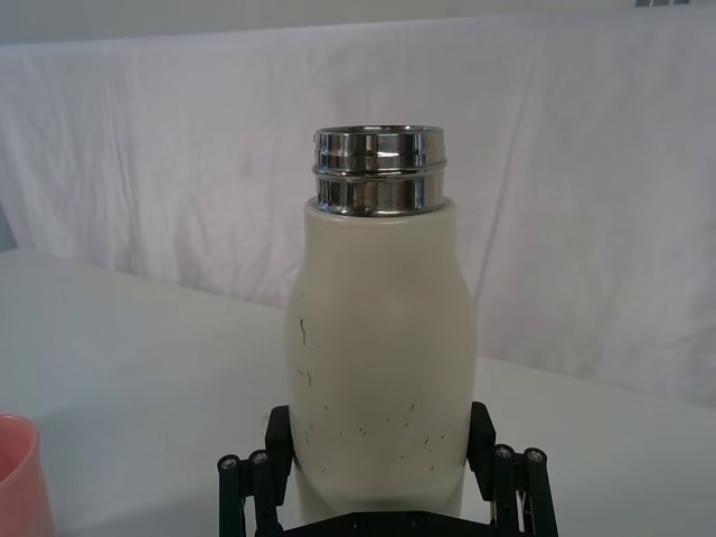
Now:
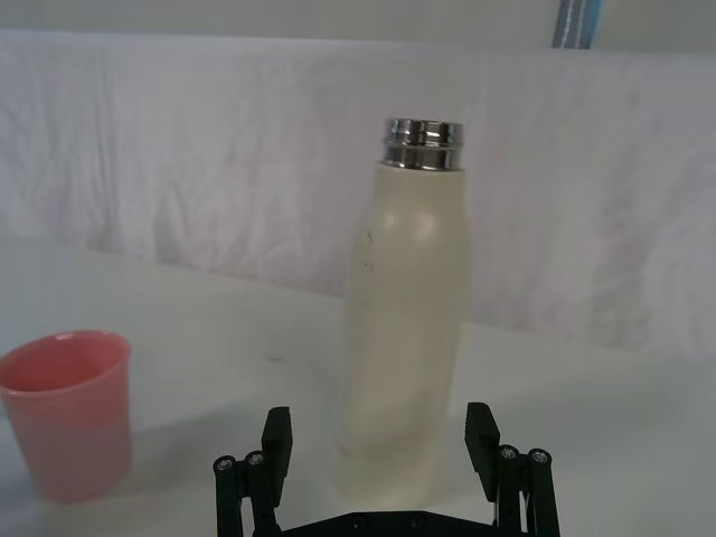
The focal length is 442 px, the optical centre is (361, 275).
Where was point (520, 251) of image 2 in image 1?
[589, 274]
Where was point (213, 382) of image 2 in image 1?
[190, 450]
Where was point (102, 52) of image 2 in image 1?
[115, 59]
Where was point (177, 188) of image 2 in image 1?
[195, 202]
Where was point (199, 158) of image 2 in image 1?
[215, 169]
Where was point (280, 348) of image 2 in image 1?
[280, 401]
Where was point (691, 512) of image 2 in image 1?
out of view
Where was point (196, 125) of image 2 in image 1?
[209, 133]
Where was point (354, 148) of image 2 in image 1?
hidden
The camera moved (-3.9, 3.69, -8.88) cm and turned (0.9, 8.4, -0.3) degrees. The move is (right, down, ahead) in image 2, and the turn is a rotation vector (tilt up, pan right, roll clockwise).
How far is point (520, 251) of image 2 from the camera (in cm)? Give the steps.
Match in image 1: (589, 274)
Lens distortion: small
Corrected for the turn = (589, 274) rotated by (-0.9, -8.4, 0.3) degrees = (512, 282)
Disparity in y = 282 - 251 = 31 px
Pixels from centre = 282 - 275 = 7 px
Depth = (focal length · move down - pixels from centre · move ahead) / disparity = (442 · 3.69 - 7 · (-8.88)) / 31 = (1630.98 - (-62.16)) / 31 = 1693.14 / 31 = 54.6 cm
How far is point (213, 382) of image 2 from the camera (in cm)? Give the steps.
Match in image 1: (190, 450)
Lens distortion: small
Corrected for the turn = (190, 450) rotated by (-0.9, -8.4, 0.3) degrees = (108, 470)
Disparity in x = 108 - 213 = -105 px
Pixels from centre = 108 - 361 = -253 px
Depth = (focal length · move right - pixels from centre · move ahead) / disparity = (442 · (-3.9) - (-253) · (-8.88)) / (-105) = (-1723.8 - 2246.64) / (-105) = -3970.44 / (-105) = 37.8 cm
